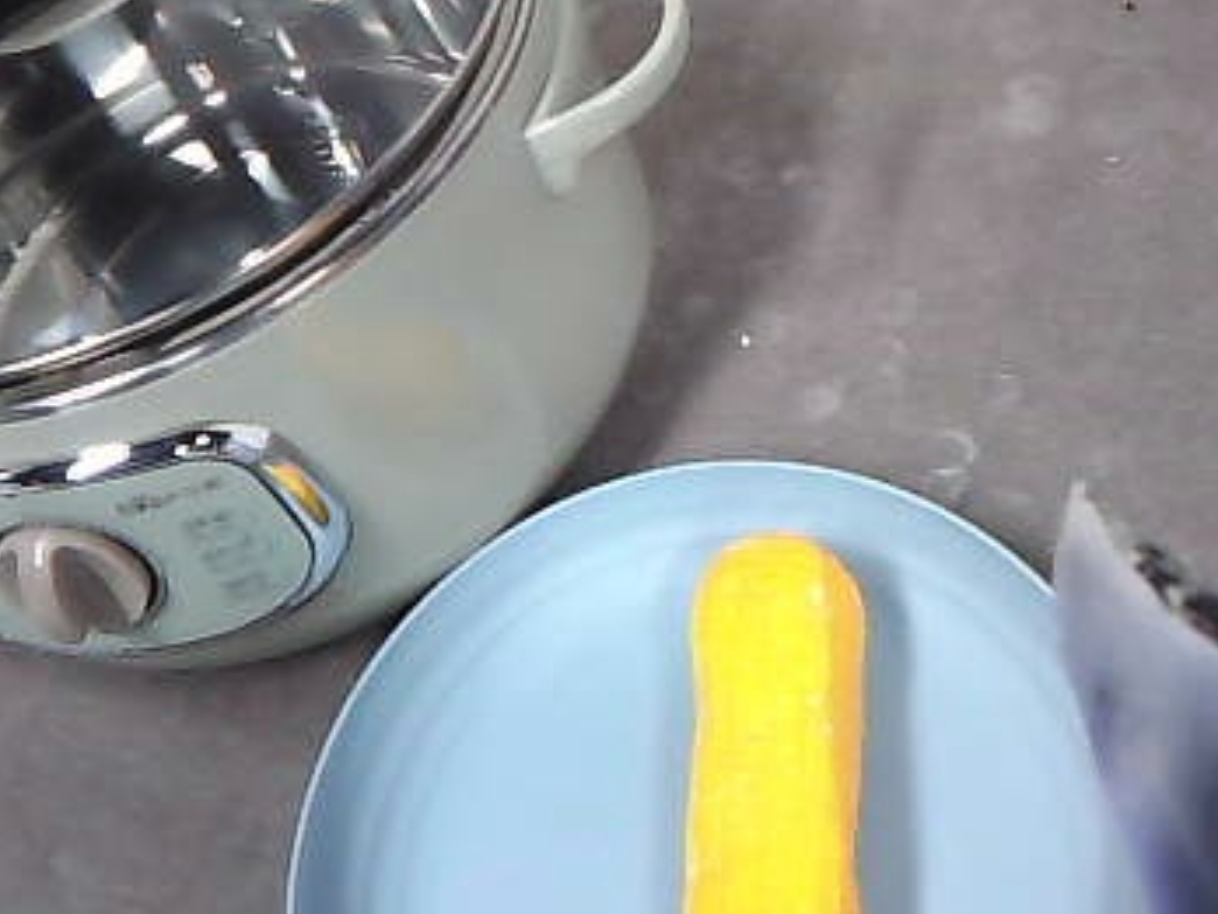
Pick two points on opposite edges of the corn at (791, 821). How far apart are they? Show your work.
True size ≈ 3.7 cm
Edges: (688, 820), (859, 822)
Size in the image = √((859 − 688)² + (822 − 820)²) = 171 px
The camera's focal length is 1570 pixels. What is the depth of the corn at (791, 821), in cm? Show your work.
Depth = focal length × true size / size in the image = 1570 × 3.7 / 171 = 34.0 cm
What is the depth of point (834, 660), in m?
0.364
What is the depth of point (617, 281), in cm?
43.4
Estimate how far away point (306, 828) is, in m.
0.388
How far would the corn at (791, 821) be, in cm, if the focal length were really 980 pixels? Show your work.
Depth = focal length × true size / size in the image = 980 × 3.7 / 171 = 21.2 cm
